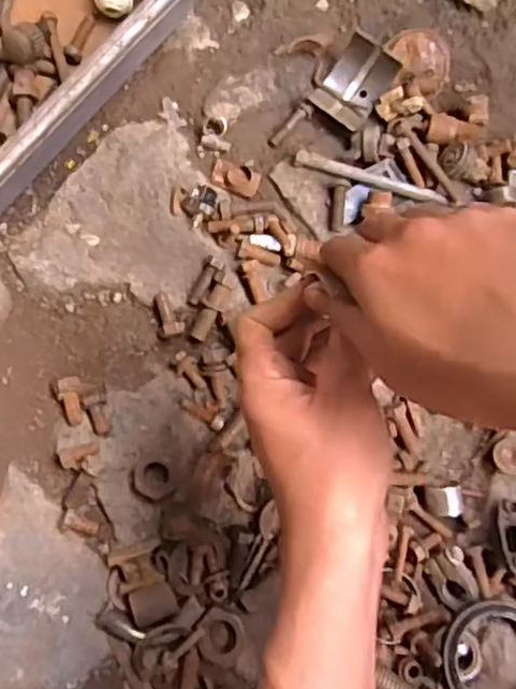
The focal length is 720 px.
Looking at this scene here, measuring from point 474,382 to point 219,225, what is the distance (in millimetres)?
318

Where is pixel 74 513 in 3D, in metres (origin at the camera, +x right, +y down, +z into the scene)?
(-0.129, 0.116, 0.502)

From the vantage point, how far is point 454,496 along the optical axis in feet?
1.683

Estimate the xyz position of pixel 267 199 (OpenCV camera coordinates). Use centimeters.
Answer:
(0.7, -11.2, 54.4)

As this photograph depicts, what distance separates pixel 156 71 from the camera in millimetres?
558

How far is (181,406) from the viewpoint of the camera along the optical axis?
0.516m

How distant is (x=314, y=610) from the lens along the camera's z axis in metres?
0.309

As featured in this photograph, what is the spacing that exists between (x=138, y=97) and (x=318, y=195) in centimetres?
16.5

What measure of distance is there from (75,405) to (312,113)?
28.9 cm

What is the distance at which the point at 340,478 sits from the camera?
1.047 feet

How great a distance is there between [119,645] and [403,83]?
463mm

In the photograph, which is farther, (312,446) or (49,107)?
(49,107)

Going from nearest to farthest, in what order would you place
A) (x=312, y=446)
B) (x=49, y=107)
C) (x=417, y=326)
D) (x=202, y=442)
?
1. (x=417, y=326)
2. (x=312, y=446)
3. (x=49, y=107)
4. (x=202, y=442)

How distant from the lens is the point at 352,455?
32.1 centimetres

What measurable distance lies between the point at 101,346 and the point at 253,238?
0.457ft

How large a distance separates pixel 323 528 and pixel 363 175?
307 millimetres

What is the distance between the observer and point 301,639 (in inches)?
12.06

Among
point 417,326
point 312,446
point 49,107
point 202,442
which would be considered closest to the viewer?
point 417,326

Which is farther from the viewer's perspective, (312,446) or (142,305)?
(142,305)

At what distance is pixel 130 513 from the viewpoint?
19.93 inches

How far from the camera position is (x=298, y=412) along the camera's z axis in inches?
13.04

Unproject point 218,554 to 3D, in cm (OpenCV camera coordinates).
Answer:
(-2.9, 14.4, 51.0)

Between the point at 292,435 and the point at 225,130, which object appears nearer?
the point at 292,435
